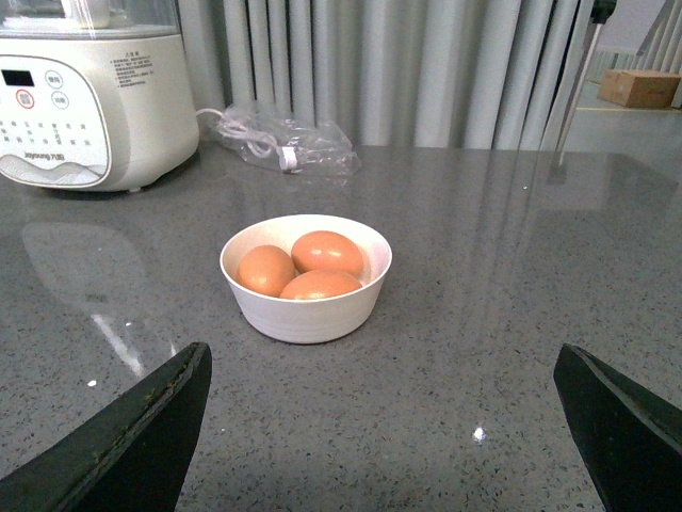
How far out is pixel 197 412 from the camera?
93 mm

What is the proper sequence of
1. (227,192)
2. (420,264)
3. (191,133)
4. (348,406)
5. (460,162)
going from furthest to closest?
1. (460,162)
2. (191,133)
3. (227,192)
4. (420,264)
5. (348,406)

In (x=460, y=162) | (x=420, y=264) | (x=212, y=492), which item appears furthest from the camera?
(x=460, y=162)

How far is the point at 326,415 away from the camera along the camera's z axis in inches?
9.25

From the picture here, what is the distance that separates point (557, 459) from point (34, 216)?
20.74 inches

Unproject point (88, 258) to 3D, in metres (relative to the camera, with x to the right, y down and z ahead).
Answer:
(-0.229, -0.002, 0.381)

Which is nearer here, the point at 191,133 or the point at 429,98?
the point at 191,133

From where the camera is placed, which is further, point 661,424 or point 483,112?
point 483,112

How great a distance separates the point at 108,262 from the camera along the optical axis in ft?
1.227

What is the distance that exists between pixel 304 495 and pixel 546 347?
186 mm

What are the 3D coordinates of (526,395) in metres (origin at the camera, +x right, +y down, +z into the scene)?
(0.109, 0.079, 0.249)

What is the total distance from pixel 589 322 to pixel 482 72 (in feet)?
1.582

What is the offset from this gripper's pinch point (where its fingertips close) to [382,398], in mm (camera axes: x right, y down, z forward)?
(15, 57, 145)

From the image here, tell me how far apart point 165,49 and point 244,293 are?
0.372 meters

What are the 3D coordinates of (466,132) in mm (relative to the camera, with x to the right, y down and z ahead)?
(210, -217, 713)

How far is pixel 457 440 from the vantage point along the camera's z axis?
22.2 centimetres

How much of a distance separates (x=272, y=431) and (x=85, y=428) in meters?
0.169

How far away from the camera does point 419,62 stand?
0.657 meters

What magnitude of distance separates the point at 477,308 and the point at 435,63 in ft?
1.527

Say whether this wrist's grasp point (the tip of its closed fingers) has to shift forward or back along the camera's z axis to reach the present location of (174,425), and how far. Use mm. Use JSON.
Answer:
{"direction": "back", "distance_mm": 19}

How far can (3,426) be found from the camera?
0.227 meters

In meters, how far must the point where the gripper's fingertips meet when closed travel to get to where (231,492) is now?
0.142

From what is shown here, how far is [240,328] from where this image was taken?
11.75 inches

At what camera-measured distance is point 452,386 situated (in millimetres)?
253

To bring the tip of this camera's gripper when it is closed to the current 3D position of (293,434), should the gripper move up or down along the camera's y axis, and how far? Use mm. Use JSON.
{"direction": "down", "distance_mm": 69}

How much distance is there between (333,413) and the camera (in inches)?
9.30

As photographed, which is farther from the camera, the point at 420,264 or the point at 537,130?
the point at 537,130
